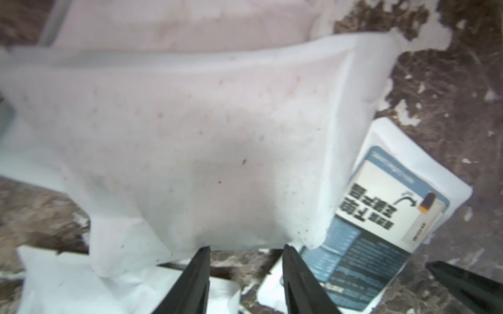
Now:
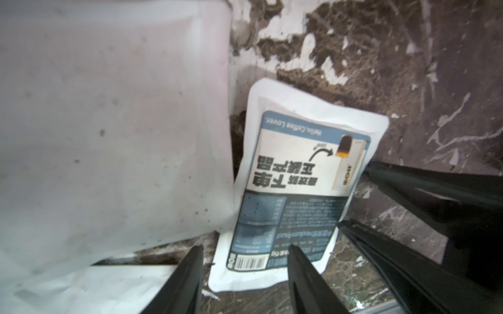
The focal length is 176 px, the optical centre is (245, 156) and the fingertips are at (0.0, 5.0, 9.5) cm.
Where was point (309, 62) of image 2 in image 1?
[384, 103]
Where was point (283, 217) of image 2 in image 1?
[349, 251]
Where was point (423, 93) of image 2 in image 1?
[500, 140]
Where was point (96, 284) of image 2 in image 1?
[163, 285]
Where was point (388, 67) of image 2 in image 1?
[463, 112]
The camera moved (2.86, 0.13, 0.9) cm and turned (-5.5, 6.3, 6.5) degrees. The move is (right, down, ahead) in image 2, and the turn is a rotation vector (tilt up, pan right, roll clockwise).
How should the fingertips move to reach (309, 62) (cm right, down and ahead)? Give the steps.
Same point in image 1: (384, 103)
Lens distortion: small
Without the rotation = (384, 103) rotated by (5.5, -6.3, -6.5) degrees = (352, 75)
Shift in x = 352 - 309 = 43 px
Pixels from centre = 352 - 245 = 107 px
Depth = (focal length * move right - pixels from centre * move ahead) / shift = (176 * 2.86 - 107 * 0.9) / 43 = (503.36 - 96.3) / 43 = 407.06 / 43 = 9.5 cm
Right of the camera ~ 3.4 cm
Down from the camera ~ -4.7 cm
Offset = (right, down, depth) - fingertips = (3.4, -4.7, 9.5) - (0.0, 5.0, 9.5) = (3.4, -9.7, 0.0) cm
Would the fingertips close on that exact spot? no
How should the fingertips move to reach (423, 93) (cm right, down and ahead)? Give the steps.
Same point in image 1: (500, 140)
Lens distortion: small
Without the rotation = (500, 140) rotated by (5.5, -6.3, -6.5) degrees = (448, 101)
Shift in x = 448 - 423 = 25 px
Pixels from centre = 448 - 245 = 203 px
Depth = (focal length * move right - pixels from centre * move ahead) / shift = (176 * 2.86 - 203 * 0.9) / 25 = (503.36 - 182.7) / 25 = 320.66 / 25 = 12.8 cm
Right of the camera ~ 13.0 cm
Down from the camera ~ -4.3 cm
Offset = (right, down, depth) - fingertips = (13.0, -4.3, 12.8) - (0.0, 5.0, 9.5) = (13.0, -9.3, 3.3) cm
Would the fingertips close on that exact spot? no
